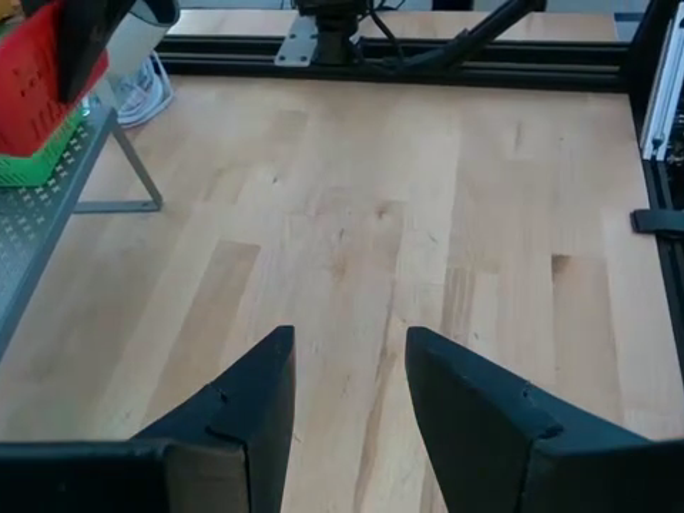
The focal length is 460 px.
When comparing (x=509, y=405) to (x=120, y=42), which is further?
(x=120, y=42)

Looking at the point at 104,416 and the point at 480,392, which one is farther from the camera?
the point at 104,416

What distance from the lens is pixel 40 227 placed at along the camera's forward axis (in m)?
0.329

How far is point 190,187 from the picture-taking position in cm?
53.2

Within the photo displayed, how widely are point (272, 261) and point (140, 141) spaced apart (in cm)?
27.9

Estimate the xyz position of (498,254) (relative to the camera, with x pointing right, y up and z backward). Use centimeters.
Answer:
(14.8, 0.2, -45.0)

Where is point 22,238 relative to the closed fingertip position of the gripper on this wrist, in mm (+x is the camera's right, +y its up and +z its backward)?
(-239, 33, -214)

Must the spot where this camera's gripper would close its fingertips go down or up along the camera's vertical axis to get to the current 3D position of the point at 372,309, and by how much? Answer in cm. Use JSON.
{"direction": "down", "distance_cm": 2.9}

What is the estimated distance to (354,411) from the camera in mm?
372

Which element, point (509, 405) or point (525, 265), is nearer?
point (509, 405)

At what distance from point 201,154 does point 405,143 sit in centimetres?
24.9

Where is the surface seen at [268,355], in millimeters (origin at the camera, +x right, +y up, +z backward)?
(-14, -19, -86)

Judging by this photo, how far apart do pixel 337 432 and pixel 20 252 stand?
10.72 inches

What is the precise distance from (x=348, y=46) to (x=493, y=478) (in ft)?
2.033

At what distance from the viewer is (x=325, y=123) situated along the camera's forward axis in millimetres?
579

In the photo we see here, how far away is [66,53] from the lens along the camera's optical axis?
21.2 cm

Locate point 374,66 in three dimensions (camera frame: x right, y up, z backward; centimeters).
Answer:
(4.1, 24.8, -60.5)

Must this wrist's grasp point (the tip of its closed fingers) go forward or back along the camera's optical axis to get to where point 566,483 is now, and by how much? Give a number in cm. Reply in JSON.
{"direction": "back", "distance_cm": 5.7}

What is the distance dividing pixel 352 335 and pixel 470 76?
0.376m

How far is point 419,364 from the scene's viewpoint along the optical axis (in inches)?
3.82

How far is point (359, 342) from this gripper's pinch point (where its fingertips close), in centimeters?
30.2

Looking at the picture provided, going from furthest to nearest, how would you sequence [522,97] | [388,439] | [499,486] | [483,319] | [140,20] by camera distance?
[522,97], [140,20], [483,319], [388,439], [499,486]

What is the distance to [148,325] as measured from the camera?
1.408 ft

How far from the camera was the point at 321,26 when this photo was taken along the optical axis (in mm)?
603

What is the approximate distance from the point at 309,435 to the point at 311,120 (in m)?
0.384

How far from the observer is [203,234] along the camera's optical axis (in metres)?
0.491

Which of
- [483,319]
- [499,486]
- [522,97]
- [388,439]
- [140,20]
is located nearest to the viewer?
[499,486]
